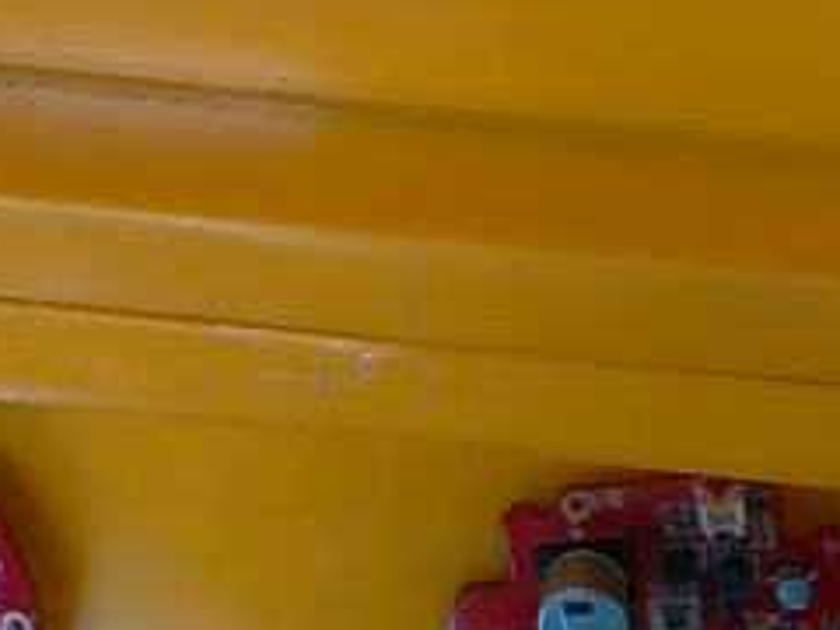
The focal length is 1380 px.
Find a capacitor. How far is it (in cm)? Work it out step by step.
Position in the image: (582, 614)
Edges: (540, 609), (624, 609)
Span in the image = 624 - 540 = 84 px
Actual span ≈ 1.5 cm
Distance from the camera = focal length * actual span / span in the image = 1380 * 1.5 / 84 = 24.6 cm
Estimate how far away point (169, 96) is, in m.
0.243
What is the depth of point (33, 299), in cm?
18.9
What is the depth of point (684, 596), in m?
0.255
